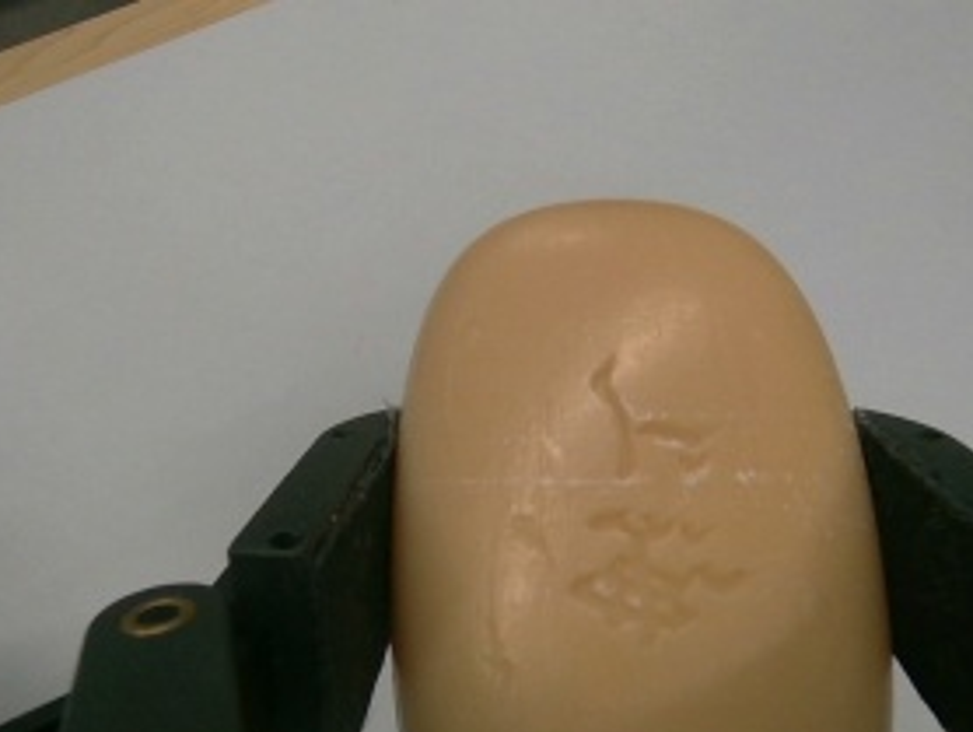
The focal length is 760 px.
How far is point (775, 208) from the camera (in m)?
0.268
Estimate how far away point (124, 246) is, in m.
0.265
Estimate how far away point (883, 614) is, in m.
0.084
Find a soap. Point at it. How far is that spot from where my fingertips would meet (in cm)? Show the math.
Where the fingertips would meet: pixel (611, 471), depth ≈ 11.4 cm
Soap: pixel (642, 653), depth ≈ 7.2 cm
Ahead = object depth - fingertip depth = 7.2 - 11.4 = -4.2 cm
Right of the fingertips ≈ 0.0 cm
Down from the fingertips ≈ 1.5 cm
Straight-line distance = sqrt(ahead^2 + right^2 + down^2) = sqrt((-4.2)^2 + 0.0^2 + 1.5^2) = 4.5 cm
